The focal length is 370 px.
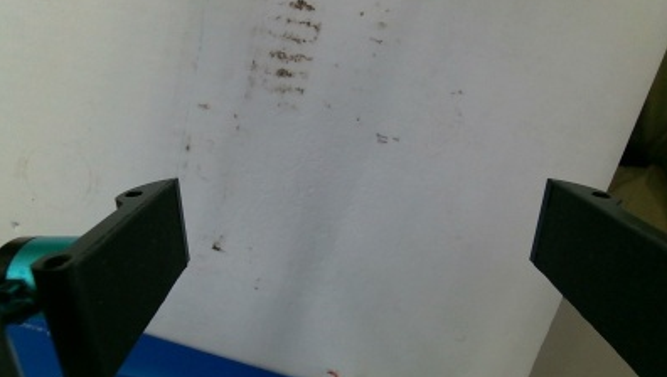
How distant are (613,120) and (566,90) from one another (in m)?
0.039

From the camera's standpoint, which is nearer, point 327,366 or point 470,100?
point 470,100

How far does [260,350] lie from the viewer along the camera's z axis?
0.944 ft

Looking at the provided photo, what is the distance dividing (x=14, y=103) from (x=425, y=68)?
293mm

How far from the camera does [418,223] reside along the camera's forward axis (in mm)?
265

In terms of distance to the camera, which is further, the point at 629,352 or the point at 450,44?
the point at 450,44

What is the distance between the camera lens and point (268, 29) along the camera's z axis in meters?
0.243

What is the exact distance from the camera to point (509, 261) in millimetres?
269

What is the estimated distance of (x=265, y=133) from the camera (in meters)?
0.256

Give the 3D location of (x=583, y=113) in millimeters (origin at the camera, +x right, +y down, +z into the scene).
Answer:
(170, -51, 249)

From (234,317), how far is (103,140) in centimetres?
16.4

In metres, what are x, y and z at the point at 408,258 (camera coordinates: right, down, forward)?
(0.055, 0.051, 0.270)

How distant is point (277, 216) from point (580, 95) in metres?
0.225

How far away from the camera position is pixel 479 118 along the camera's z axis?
0.251 meters

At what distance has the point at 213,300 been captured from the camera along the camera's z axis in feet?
0.920

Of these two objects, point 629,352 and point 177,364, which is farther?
point 177,364

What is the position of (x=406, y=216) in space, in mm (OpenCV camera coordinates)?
(52, 20, 264)

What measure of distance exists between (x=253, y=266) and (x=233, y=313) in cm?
4.3

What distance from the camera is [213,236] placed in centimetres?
27.1

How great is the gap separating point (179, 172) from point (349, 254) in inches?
5.43

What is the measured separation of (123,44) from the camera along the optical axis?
247 mm
